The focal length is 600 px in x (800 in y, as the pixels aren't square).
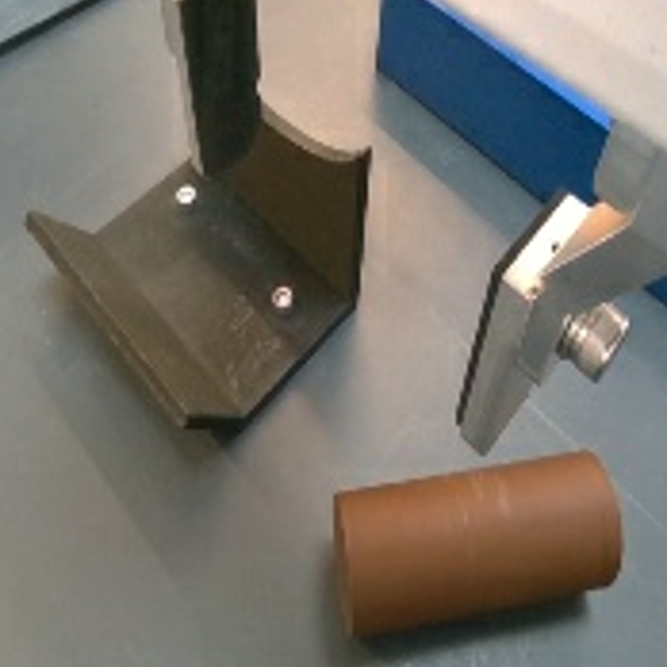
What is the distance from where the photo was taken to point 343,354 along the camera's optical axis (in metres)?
0.290

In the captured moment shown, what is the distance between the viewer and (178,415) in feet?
0.754

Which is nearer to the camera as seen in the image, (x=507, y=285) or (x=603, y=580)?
(x=507, y=285)

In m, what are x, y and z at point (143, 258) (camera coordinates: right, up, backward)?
(-0.097, 0.028, -0.305)

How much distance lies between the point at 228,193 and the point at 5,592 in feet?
0.599

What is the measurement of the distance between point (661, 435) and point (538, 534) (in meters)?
0.104

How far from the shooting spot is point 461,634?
230 millimetres

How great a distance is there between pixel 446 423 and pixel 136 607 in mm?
146

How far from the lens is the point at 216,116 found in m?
0.171

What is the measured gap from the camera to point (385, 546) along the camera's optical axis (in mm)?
204

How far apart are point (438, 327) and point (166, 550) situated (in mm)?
151

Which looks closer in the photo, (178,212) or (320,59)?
(178,212)

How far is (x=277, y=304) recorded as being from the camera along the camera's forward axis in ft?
0.941

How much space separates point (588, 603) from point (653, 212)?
185 mm

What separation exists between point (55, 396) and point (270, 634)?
13.2 cm

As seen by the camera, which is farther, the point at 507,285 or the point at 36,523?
the point at 36,523

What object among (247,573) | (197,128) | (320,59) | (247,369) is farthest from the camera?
(320,59)

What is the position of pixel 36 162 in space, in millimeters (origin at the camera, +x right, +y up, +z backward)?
(-173, 74, -346)

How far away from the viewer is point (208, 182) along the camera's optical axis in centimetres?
33.3

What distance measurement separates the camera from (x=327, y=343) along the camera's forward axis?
293mm

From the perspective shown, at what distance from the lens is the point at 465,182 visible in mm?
350

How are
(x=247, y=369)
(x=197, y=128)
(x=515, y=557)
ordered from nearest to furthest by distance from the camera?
1. (x=197, y=128)
2. (x=515, y=557)
3. (x=247, y=369)

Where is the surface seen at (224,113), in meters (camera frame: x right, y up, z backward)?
(-0.031, 0.047, -0.172)
